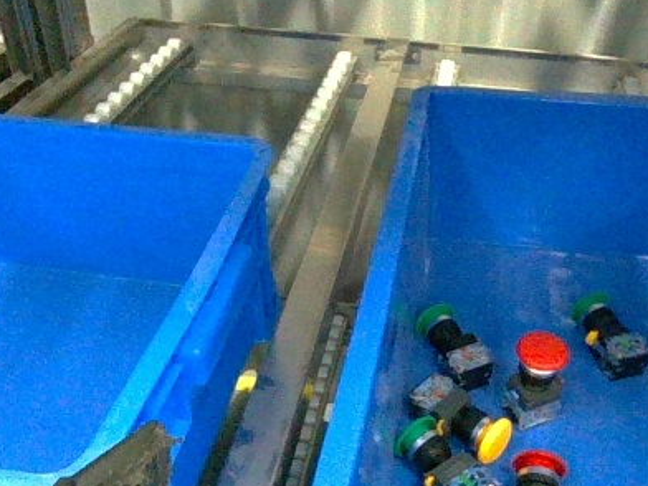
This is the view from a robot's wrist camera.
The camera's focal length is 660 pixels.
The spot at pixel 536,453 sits 45 centimetres from the camera.
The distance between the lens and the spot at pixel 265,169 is 51 centimetres.
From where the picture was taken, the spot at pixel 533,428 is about 50 centimetres away.
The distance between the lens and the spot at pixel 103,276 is 67 centimetres.
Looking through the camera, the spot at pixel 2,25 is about 98 centimetres away.
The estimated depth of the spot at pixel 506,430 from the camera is 47 centimetres.
